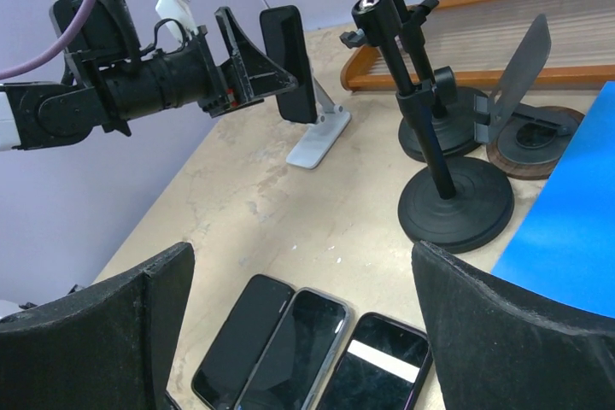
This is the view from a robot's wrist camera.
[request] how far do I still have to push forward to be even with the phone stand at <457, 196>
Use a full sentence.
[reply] To be level with the phone stand at <457, 196>, the gripper must still advance 6 in.
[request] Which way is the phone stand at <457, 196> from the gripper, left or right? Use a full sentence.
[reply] Aligning the TCP with the phone stand at <457, 196> requires a shift to the right.
